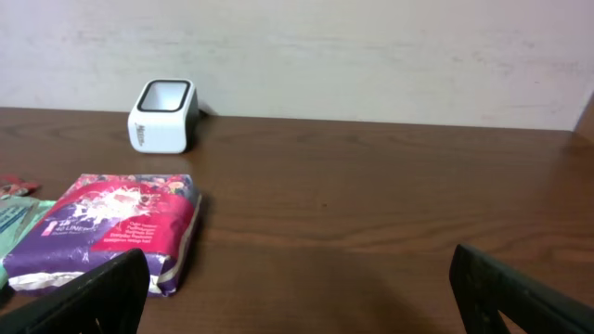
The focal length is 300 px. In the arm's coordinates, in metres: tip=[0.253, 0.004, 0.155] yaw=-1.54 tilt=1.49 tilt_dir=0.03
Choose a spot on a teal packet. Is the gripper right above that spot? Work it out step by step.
Teal packet: at (23, 210)
Spot straight below the gripper: below the image
Gap right in the image ≈ -0.278 m
Gap up in the image ≈ 0.178 m
Image right, in the arm's axes = (cos(yaw), sin(yaw)) = (cos(-1.54), sin(-1.54)) = (0.031, -1.000)
Image up, in the arm's axes = (-sin(yaw), cos(yaw)) = (1.000, 0.031)
Move = gap right * image right + gap up * image up = -0.278 * (0.031, -1.000) + 0.178 * (1.000, 0.031) = (0.169, 0.284) m
Target = tip + move = (0.253, 0.004) + (0.169, 0.284) = (0.422, 0.288) m
Distance to move = sqrt(0.169^2 + 0.284^2) = 0.330 m
Lined up (within 0.02 m)? 0.330 >= 0.02, so no
